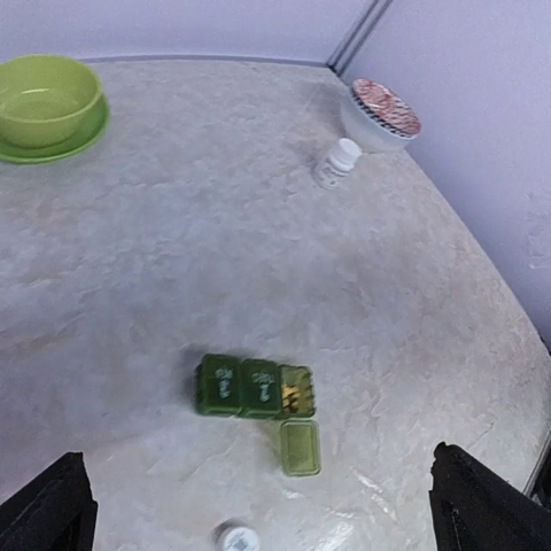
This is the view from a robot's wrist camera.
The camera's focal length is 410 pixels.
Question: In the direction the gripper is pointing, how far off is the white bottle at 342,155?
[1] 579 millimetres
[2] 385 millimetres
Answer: 2

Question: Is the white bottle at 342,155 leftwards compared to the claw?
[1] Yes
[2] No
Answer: 2

